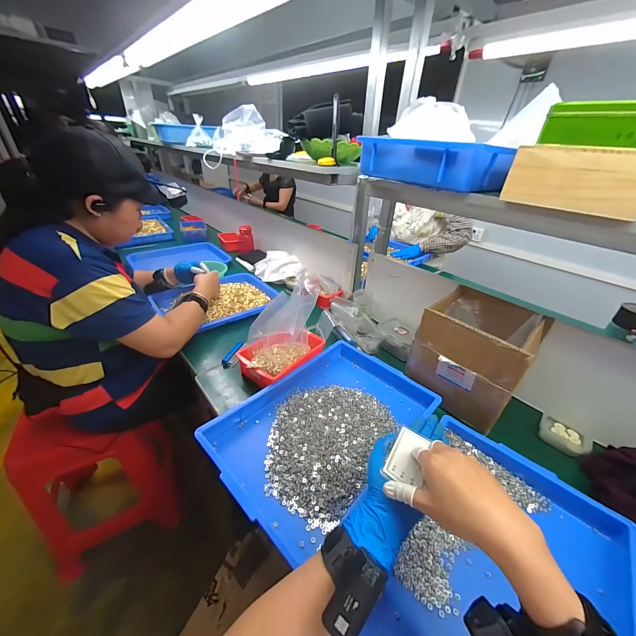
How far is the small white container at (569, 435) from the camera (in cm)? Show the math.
Opposite edges: (539, 422), (589, 452)
Physical span ≈ 12.3 cm
Span in pixels = √((589 - 539)² + (452 - 422)²) = 58 px
Focal length ≈ 280 px
Depth = focal length · physical span / span in pixels = 280 · 12.3 / 58 = 59.4 cm
